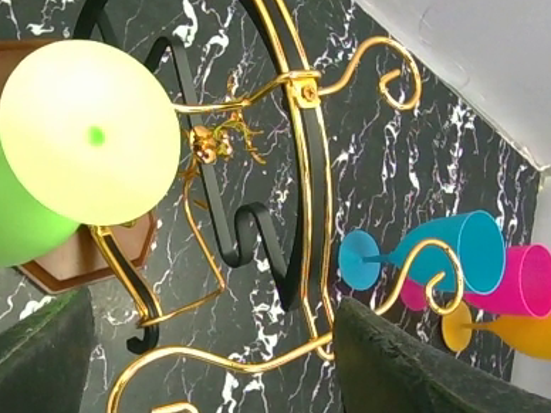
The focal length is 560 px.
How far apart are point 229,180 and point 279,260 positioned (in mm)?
300

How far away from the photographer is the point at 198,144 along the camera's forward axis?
12.86 inches

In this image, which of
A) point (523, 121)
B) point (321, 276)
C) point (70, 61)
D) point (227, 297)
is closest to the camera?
point (70, 61)

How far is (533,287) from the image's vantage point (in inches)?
26.55

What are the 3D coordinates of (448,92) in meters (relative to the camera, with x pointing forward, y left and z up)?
(0.876, -0.257, 0.170)

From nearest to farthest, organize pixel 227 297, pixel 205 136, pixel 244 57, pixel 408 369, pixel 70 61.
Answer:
pixel 408 369 < pixel 70 61 < pixel 205 136 < pixel 227 297 < pixel 244 57

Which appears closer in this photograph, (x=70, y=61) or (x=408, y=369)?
(x=408, y=369)

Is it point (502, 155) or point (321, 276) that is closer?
point (321, 276)

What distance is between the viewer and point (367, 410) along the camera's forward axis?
0.377 feet

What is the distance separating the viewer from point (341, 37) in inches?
28.90

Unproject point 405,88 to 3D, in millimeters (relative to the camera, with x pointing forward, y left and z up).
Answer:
(810, -179, 164)

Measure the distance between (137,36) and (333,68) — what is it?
27.1 cm

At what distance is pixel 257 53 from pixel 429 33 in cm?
30.3

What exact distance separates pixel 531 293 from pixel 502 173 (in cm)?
32.5

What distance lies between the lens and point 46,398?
0.106 meters

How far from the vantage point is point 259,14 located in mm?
266

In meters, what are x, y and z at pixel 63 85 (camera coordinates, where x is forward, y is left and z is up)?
(0.210, 0.082, 0.047)

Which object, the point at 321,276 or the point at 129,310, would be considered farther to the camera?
the point at 129,310

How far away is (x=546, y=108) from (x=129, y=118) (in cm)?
84.4

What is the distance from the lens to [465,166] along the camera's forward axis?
2.894 feet

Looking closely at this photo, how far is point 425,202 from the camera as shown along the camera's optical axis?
0.808m

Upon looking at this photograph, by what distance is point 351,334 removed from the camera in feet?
0.421

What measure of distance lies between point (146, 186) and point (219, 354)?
14.42 inches
